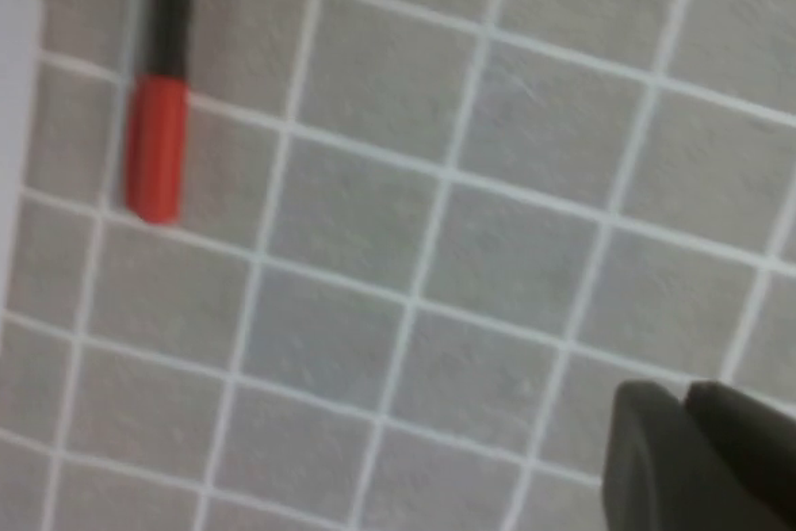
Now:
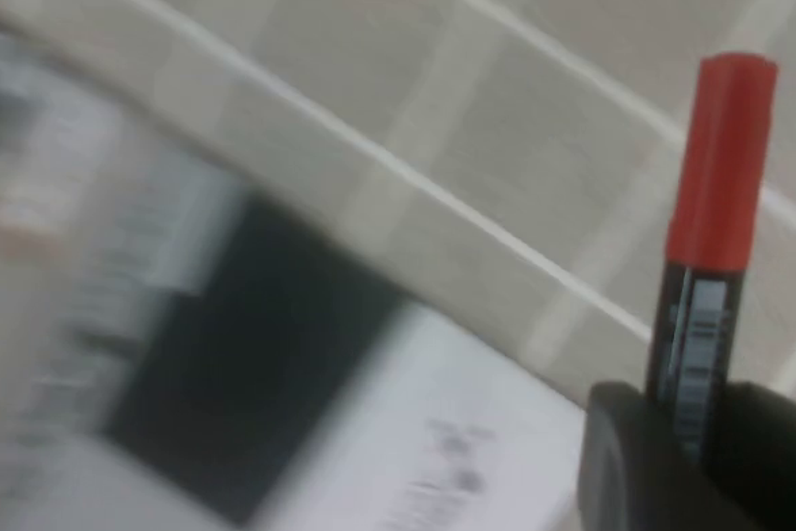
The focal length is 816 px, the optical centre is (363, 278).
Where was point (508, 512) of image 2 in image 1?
[2, 114]
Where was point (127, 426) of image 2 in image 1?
out of view
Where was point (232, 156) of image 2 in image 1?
out of view
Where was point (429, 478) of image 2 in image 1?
out of view
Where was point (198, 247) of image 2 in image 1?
out of view
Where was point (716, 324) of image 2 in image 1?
out of view
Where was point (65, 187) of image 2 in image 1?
out of view
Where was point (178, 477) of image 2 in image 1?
out of view
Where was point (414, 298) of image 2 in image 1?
out of view
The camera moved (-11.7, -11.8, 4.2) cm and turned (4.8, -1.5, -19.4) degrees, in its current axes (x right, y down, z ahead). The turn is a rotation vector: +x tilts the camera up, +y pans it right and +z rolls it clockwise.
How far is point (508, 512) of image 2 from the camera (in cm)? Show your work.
Match in image 1: (2, 114)
Lens distortion: small
Without the rotation = (2, 114) rotated by (-4.8, 1.5, 19.4) degrees = (95, 81)
Parallax in y = 81 − 512 = -431 px
Pixels from centre = 81 − 278 = -197 px
Depth = (focal length × move down − pixels from centre × move ahead) ÷ parallax = (816 × (-11.8) − (-197) × 4.2) ÷ (-431) = (-9628.8 − (-827.4)) ÷ (-431) = -8801.4 ÷ (-431) = 20.4 cm
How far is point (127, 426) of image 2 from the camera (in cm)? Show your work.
Match in image 1: out of view, so can't triangulate
Depth by eye ≈ 21.4 cm
